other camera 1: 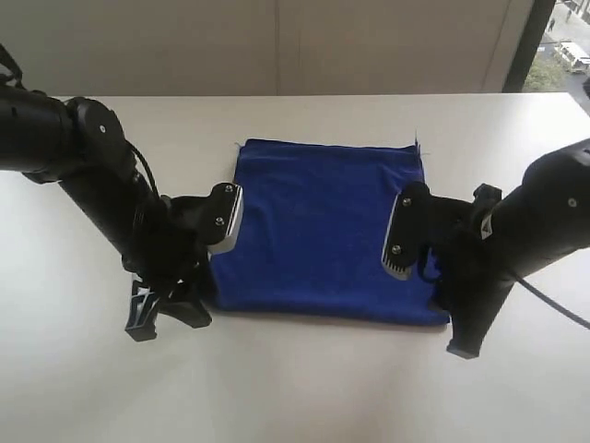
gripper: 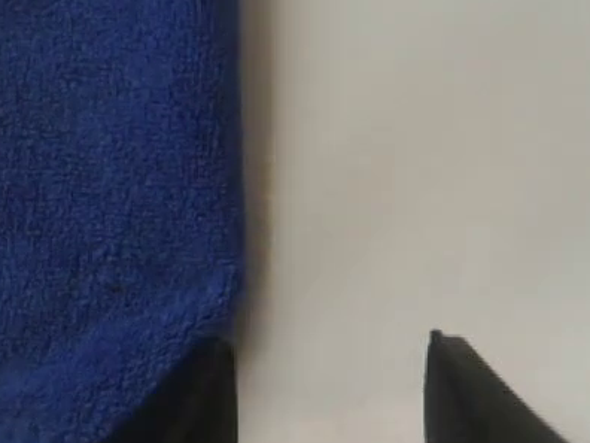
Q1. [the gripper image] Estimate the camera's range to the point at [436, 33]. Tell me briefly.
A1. Somewhere near 15.3 cm.

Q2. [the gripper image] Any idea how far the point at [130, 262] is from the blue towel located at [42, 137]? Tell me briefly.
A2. Estimated: 3.4 cm.

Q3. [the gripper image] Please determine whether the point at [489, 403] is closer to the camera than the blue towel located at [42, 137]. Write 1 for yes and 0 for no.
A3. 1

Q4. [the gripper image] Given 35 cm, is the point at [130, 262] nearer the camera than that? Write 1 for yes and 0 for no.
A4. 1

